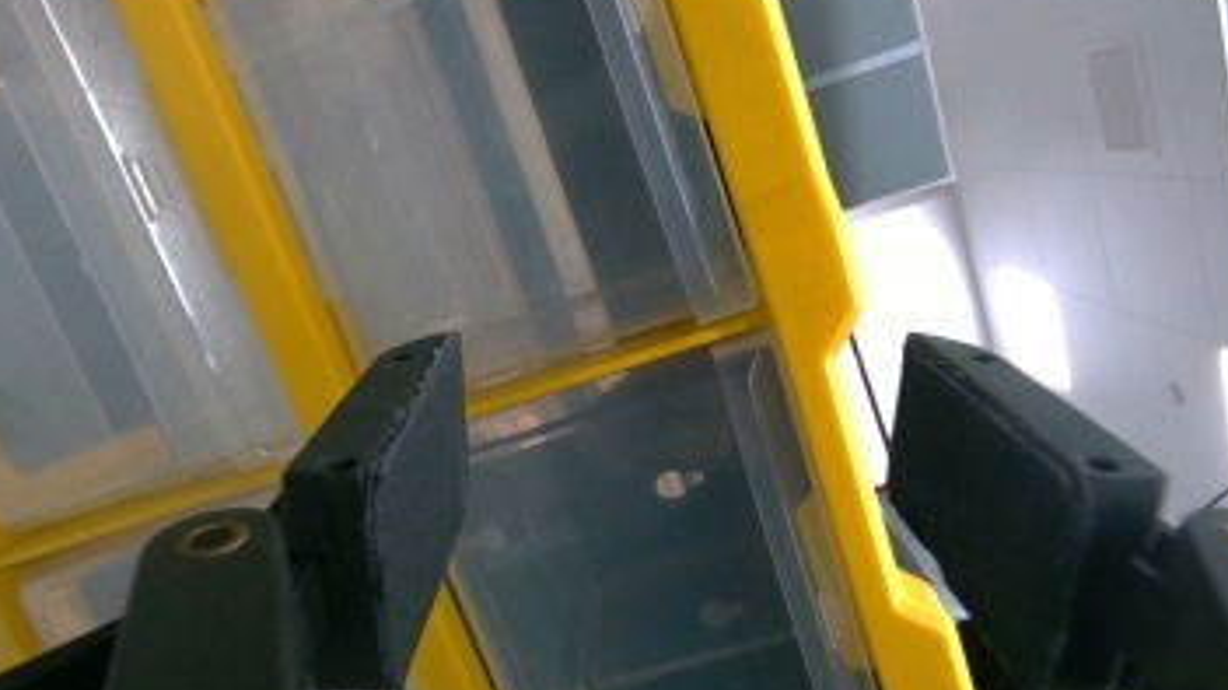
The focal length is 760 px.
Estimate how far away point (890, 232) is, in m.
3.371
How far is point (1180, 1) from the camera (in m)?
1.734
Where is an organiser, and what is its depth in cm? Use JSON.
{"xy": [453, 47], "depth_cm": 14.0}
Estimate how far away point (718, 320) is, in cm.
14.4
